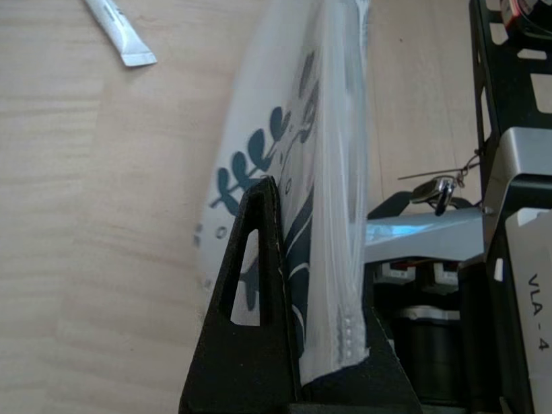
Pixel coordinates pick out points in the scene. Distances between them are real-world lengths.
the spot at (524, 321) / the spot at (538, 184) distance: 13.3 cm
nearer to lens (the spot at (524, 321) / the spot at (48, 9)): the spot at (48, 9)
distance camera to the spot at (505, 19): 51.0 cm
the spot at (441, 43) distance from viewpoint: 138.8 cm
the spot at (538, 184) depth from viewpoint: 43.5 cm
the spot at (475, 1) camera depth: 53.4 cm
